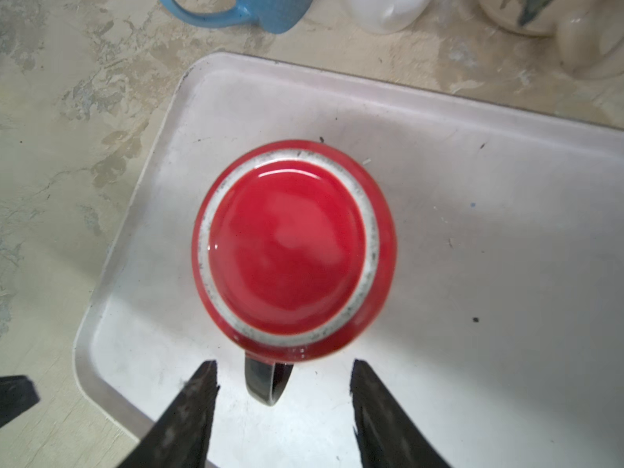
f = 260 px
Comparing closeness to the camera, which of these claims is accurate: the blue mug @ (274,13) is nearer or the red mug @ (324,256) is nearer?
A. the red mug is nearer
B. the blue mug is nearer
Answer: A
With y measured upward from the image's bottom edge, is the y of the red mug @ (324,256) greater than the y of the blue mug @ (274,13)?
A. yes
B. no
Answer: B
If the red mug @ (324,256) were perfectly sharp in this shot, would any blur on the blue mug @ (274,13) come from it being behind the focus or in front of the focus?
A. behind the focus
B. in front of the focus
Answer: A
